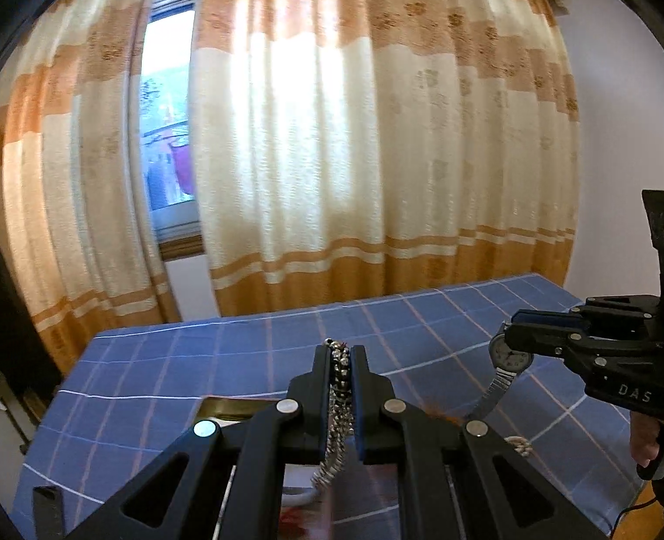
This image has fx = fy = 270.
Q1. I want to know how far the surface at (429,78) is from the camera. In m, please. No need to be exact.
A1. 0.68 m

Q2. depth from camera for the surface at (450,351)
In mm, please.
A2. 366 mm

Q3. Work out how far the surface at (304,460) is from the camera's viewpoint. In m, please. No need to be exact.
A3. 0.06 m

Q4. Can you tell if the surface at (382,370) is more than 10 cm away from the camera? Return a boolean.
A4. true

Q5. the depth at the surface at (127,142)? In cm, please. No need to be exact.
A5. 53 cm

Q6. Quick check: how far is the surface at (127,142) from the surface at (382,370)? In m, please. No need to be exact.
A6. 0.84 m

